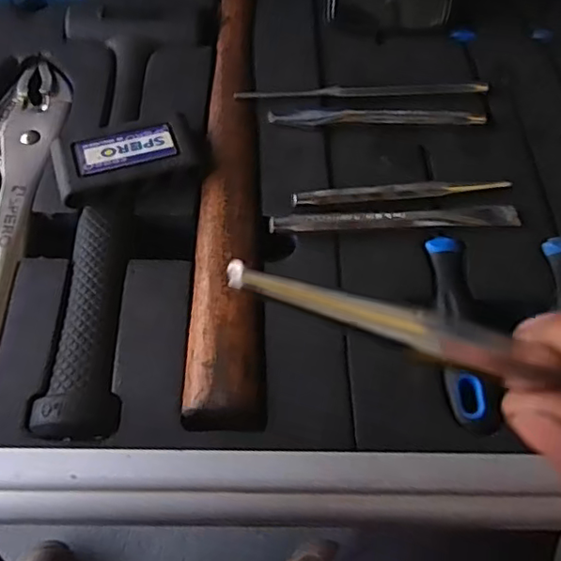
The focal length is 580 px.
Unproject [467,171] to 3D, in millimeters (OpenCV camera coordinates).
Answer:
(103, -61, 325)

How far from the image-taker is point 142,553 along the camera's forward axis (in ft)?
2.670

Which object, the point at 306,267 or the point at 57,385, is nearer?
the point at 57,385

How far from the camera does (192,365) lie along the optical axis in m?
0.258

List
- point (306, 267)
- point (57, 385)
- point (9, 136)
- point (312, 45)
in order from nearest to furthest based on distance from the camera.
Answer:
point (57, 385), point (306, 267), point (9, 136), point (312, 45)

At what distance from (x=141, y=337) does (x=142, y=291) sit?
0.023 metres

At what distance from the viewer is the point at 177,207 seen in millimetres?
298

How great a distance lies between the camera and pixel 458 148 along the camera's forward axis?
332 mm

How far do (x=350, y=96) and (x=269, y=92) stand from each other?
0.049m

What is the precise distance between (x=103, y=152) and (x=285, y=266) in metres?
0.110

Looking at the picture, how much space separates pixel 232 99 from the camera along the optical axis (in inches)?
13.00

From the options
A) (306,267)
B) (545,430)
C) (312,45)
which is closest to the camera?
(545,430)

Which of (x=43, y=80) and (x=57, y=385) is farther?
(x=43, y=80)

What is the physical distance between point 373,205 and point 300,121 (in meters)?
0.069

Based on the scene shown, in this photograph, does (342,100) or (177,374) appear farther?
(342,100)

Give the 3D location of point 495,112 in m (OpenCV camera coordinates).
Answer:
(0.126, -0.100, 0.343)

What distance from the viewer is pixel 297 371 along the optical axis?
0.266 metres

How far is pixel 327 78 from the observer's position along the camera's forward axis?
34.6 cm

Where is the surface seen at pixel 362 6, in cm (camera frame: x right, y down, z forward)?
(5.3, -17.8, 36.5)

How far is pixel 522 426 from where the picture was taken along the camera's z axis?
0.134 m

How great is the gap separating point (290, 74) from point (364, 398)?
0.202 m

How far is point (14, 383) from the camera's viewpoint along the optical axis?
0.820ft

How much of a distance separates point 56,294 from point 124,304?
0.033 meters
